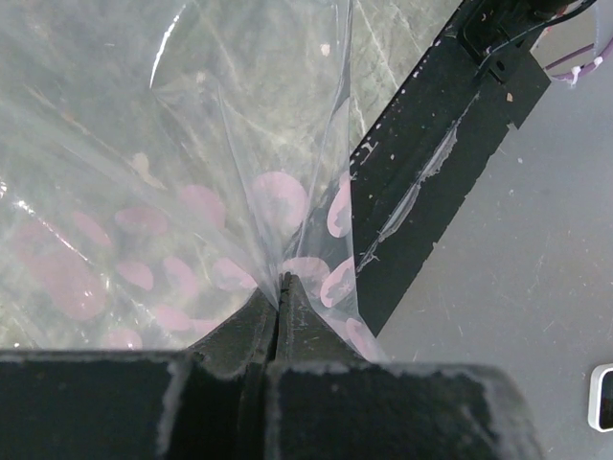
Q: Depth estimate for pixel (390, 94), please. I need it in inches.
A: approx. 14.5 inches
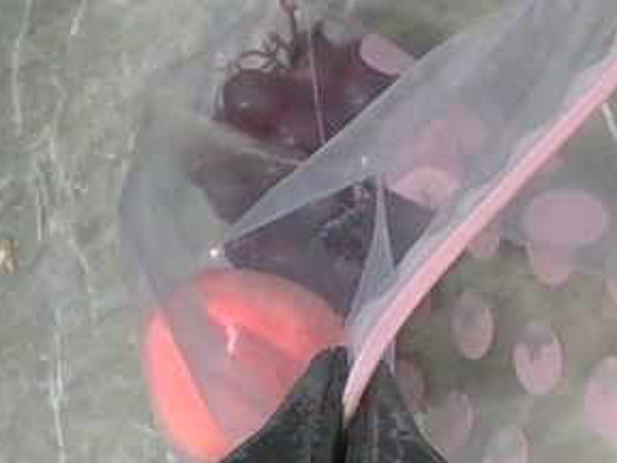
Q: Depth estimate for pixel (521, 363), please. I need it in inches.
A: approx. 14.3 inches
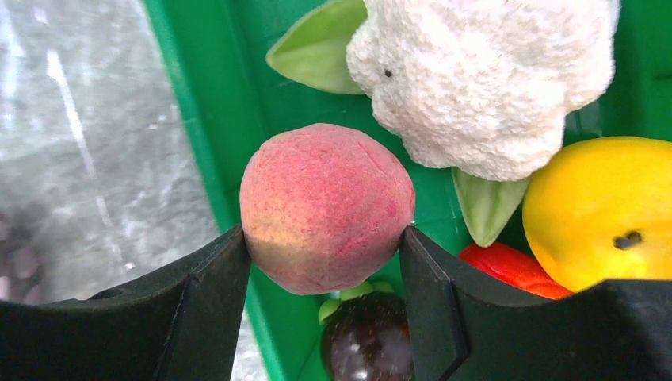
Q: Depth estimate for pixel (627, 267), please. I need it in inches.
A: approx. 5.5 inches
